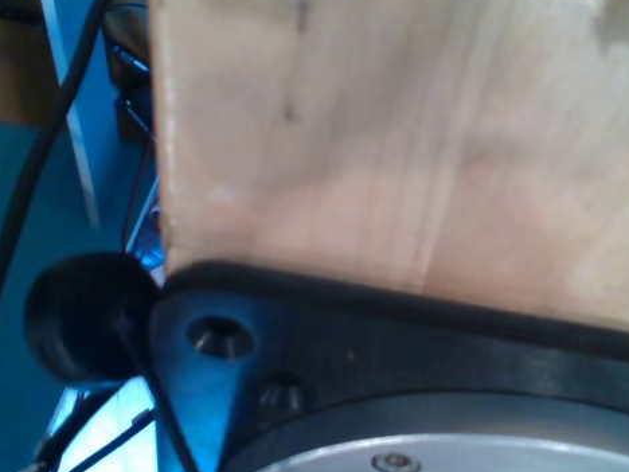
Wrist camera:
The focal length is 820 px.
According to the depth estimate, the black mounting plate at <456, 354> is 12.5 cm from the camera.
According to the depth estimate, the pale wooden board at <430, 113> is 10.2 cm from the camera.
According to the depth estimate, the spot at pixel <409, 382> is 13.3 cm from the camera.
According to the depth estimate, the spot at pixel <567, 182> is 10.7 cm from the camera.
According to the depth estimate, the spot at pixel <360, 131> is 10.6 cm from the camera.
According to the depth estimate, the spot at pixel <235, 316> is 12.5 cm from the camera.
